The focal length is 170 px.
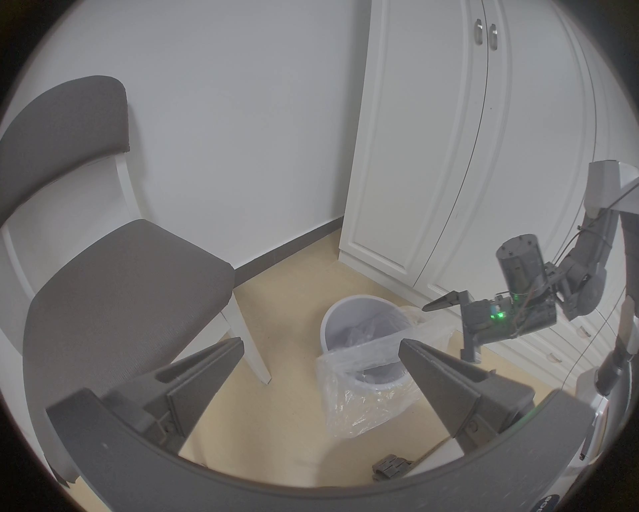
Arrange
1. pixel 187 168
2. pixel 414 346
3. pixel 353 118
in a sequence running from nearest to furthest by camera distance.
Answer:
pixel 414 346
pixel 187 168
pixel 353 118

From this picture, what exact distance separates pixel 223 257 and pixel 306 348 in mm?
448

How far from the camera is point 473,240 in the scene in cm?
43.7

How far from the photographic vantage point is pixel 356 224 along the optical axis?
0.735 m

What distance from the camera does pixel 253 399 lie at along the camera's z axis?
0.385m

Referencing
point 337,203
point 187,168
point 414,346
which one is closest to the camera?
point 414,346

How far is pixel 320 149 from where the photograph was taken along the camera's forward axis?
2.377ft

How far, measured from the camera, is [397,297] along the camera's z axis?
2.459 feet

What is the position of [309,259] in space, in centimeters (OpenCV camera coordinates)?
(-5.0, 1.5, 91.5)

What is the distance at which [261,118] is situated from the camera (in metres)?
0.451

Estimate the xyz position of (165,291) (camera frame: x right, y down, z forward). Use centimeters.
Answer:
(-16.4, 3.7, 14.3)

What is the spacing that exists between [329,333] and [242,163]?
0.570m

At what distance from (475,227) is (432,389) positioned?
0.587 meters

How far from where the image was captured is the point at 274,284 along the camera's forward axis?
0.750 m

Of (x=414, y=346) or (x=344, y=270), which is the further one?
(x=344, y=270)

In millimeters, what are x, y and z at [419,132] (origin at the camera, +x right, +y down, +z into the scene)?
(307, -381, 408)

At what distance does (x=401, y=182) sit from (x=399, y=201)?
67 mm

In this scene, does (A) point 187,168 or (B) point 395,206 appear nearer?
(A) point 187,168

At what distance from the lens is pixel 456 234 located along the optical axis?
0.467 meters

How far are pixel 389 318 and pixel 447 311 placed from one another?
1.369 feet

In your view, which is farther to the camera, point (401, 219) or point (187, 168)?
point (401, 219)

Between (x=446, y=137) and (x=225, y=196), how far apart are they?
709mm

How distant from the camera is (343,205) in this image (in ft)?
3.644
